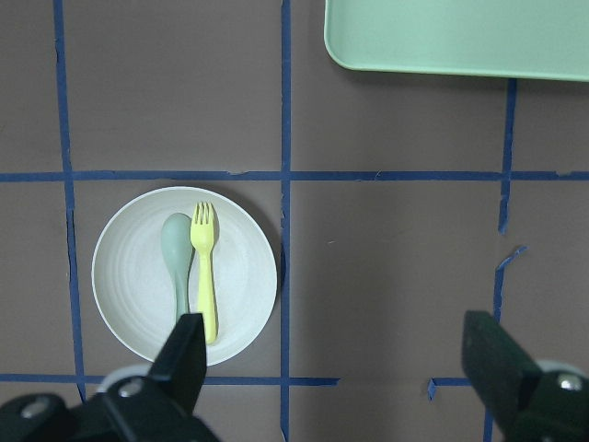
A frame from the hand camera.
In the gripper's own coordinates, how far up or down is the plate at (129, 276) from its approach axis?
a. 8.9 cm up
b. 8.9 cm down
b.
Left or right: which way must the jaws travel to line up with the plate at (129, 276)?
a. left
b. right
a.
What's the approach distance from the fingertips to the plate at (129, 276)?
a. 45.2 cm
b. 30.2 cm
b.
